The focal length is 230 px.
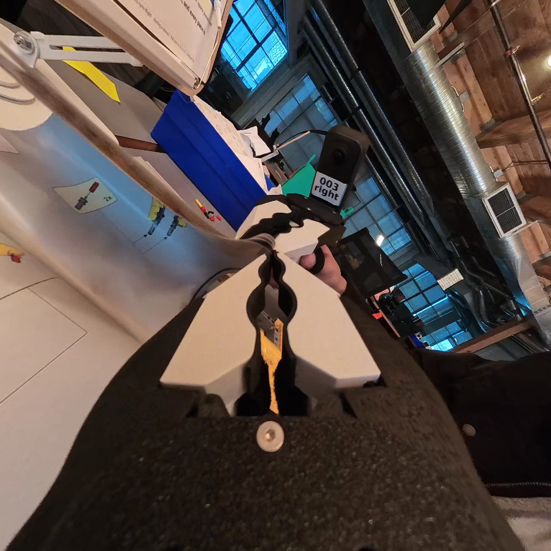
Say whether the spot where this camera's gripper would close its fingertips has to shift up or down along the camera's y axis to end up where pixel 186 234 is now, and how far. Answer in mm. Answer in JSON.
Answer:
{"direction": "up", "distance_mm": 29}

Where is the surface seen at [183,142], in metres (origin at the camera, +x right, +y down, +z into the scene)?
(-0.169, -0.245, 0.426)

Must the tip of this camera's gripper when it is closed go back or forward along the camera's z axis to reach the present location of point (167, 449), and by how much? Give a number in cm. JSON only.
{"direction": "back", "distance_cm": 10.5}

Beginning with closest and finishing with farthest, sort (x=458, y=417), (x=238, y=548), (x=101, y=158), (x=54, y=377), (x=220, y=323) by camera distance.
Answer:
(x=238, y=548)
(x=220, y=323)
(x=54, y=377)
(x=101, y=158)
(x=458, y=417)

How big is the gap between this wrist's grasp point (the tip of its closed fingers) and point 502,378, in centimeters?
44.0

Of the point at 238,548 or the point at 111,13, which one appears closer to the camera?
the point at 238,548

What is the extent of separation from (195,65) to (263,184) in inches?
10.03

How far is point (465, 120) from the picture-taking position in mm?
2883

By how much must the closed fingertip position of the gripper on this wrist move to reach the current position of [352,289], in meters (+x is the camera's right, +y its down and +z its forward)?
(0.140, 0.040, 0.270)

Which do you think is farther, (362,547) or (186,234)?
(186,234)

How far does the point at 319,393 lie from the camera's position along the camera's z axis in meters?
0.069

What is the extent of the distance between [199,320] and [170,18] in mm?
297

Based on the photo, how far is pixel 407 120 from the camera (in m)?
4.503

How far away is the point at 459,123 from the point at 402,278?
2969 mm

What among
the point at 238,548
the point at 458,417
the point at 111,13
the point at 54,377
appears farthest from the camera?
the point at 458,417

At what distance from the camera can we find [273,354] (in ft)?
0.660

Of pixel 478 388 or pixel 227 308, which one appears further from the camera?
pixel 478 388

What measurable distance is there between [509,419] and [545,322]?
531.4cm

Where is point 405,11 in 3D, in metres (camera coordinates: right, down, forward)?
(1.375, -2.787, 2.442)

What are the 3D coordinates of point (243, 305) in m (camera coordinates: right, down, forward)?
(-0.013, 0.012, 0.091)

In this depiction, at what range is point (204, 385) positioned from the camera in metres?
0.063

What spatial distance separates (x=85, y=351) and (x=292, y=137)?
1566 mm

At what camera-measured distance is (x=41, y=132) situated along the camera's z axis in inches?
7.94

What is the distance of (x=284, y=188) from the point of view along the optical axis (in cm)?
138.8

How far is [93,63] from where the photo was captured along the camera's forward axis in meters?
1.623

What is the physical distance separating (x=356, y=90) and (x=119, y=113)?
243.90 inches

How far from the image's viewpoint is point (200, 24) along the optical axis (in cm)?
26.0
